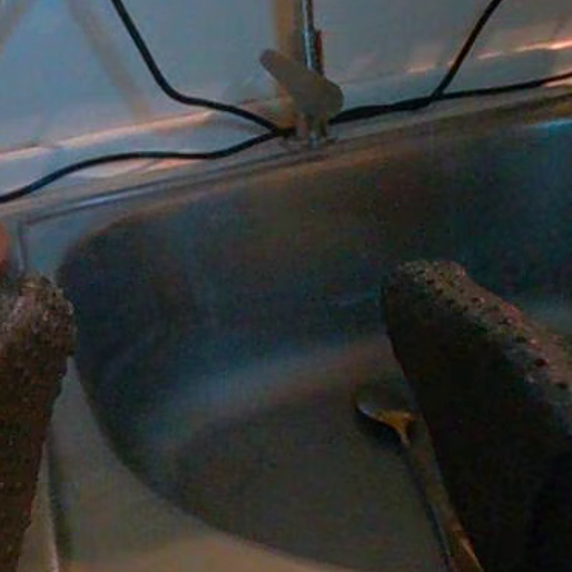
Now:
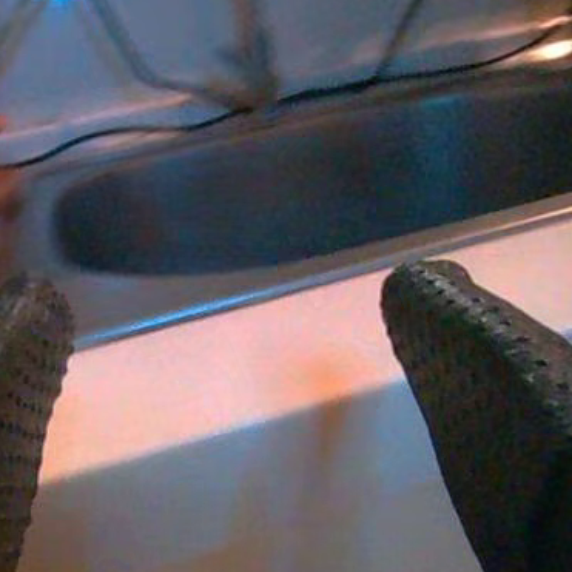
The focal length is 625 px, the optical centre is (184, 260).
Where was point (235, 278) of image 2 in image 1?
hidden
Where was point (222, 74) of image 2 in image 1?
[257, 87]
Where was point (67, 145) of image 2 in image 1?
[56, 175]
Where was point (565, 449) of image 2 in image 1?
on the gripper
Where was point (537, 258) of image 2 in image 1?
out of view
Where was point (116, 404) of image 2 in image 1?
out of view
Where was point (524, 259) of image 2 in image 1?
out of view
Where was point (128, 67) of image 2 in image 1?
[138, 75]
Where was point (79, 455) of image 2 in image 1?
out of view
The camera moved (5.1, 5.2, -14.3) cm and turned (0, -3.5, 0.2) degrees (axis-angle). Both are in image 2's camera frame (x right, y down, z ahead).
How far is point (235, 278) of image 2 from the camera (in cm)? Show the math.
Match in image 1: hidden, so can't triangulate
Depth: about 25.9 cm
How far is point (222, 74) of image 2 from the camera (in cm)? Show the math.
Match in image 1: (257, 87)
Lens distortion: small
Corrected for the turn = (257, 87) rotated by (0, 3.5, -0.2) degrees = (295, 85)
Parallax in x = 295 - 222 = 73 px
Pixels from centre = 295 - 184 = 111 px
Depth = (focal length * move right - pixels from centre * move ahead) / parallax = (625 * 5.1 - 111 * (-14.3)) / 73 = (3187.5 - (-1587.3)) / 73 = 4774.8 / 73 = 65.4 cm
